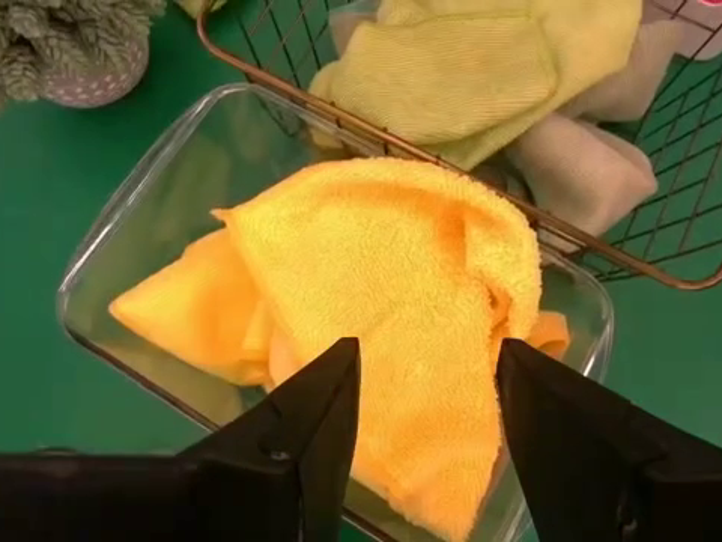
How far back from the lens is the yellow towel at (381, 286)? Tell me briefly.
The yellow towel at (381, 286) has a depth from the camera of 8.2 inches.
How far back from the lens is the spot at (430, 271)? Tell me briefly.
The spot at (430, 271) has a depth from the camera of 8.4 inches.
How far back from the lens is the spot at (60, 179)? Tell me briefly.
The spot at (60, 179) has a depth from the camera of 13.8 inches.
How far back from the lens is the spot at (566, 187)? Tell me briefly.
The spot at (566, 187) has a depth from the camera of 10.6 inches.
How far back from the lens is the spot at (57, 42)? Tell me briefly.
The spot at (57, 42) has a depth from the camera of 10.9 inches.
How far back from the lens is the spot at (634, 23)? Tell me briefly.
The spot at (634, 23) has a depth from the camera of 10.0 inches.
